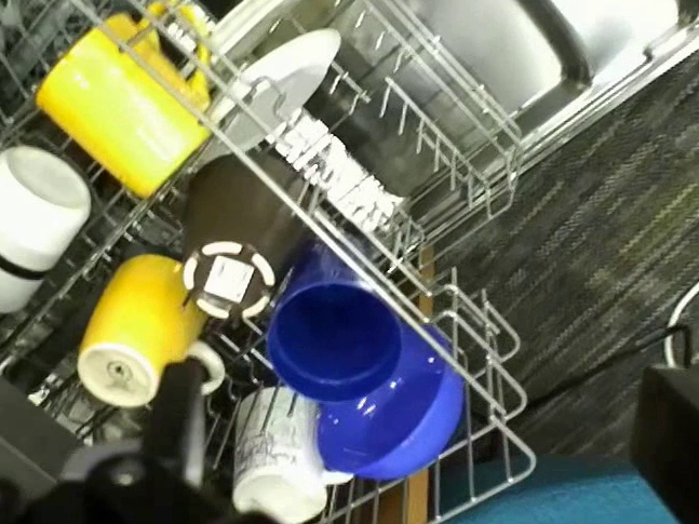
Query: The spot at (686, 36) is how far from the spot at (594, 309), in cm? Round it. Number only.
Result: 54
Query: Is it the spot at (65, 244) or the spot at (594, 309) that's closer to the camera?
Result: spot at (65, 244)
Query: Which is closest to the camera between the spot at (337, 313) and the spot at (55, 468)?
Result: spot at (55, 468)
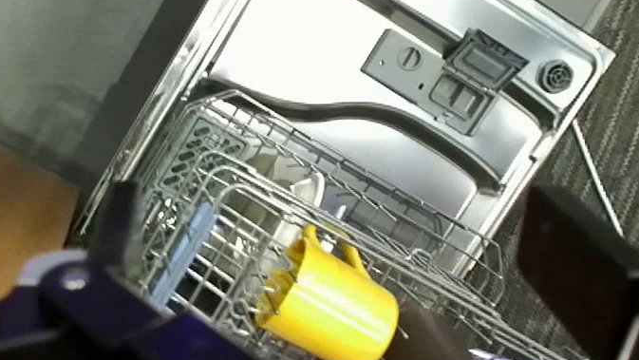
Query: The spot at (367, 306) is how far from the spot at (340, 289), in cm? Round it. Number only.
Result: 3
Query: Is it the spot at (367, 306) or the spot at (442, 83) that's closer to the camera?
Result: spot at (367, 306)
Query: Which is closest to the camera between the spot at (58, 241) and the spot at (332, 73)?
Result: spot at (58, 241)
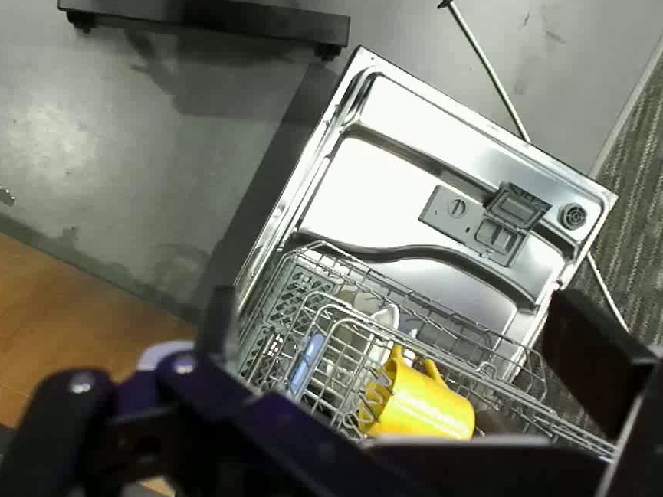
Query: The spot at (587, 268) is how far from the spot at (288, 212), in cm? Round it. Number only.
Result: 79
Query: Is it the spot at (64, 132) or the spot at (531, 482) that's closer to the camera?
Result: spot at (531, 482)
Query: Which is closest to the camera between the spot at (139, 24) and the spot at (587, 268)?
Result: spot at (139, 24)
